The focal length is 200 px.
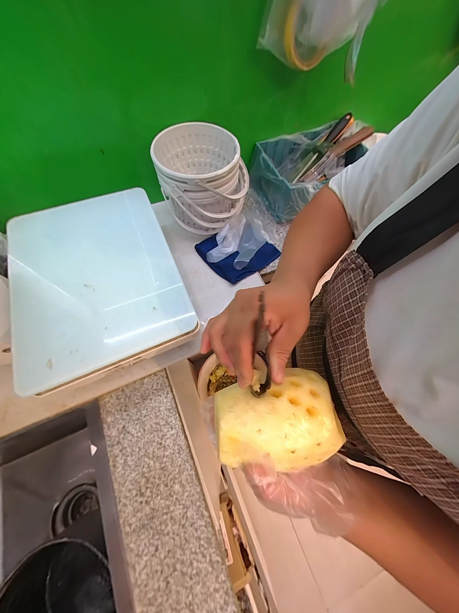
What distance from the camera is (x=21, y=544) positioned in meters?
0.443

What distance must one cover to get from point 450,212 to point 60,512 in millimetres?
874

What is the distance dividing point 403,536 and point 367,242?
28.7 cm

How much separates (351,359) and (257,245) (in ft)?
1.269

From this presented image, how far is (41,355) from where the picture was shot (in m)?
0.279

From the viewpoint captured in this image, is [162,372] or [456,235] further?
[162,372]

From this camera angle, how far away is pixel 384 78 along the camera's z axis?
1.896 feet

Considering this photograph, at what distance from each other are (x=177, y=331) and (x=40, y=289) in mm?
241

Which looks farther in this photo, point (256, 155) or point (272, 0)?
point (256, 155)

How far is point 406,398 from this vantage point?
0.519 feet

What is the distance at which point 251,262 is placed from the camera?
480 millimetres

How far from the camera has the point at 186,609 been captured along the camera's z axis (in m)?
0.283

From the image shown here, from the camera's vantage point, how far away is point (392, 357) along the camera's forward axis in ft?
0.555

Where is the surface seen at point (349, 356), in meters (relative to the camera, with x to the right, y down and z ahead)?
(0.126, 0.053, 0.206)

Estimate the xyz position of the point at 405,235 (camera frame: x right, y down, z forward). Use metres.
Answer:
(0.148, -0.059, 0.164)

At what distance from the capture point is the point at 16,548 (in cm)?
43.6

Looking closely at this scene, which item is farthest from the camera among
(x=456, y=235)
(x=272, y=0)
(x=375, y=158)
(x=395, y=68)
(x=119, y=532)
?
(x=395, y=68)

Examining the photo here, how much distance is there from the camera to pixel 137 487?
333 millimetres

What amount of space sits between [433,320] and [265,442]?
6.73 inches

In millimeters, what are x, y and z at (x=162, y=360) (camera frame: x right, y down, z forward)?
(-138, 110, 400)

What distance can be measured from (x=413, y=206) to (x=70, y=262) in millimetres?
476

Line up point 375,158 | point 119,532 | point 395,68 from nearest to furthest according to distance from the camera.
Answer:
point 375,158
point 119,532
point 395,68
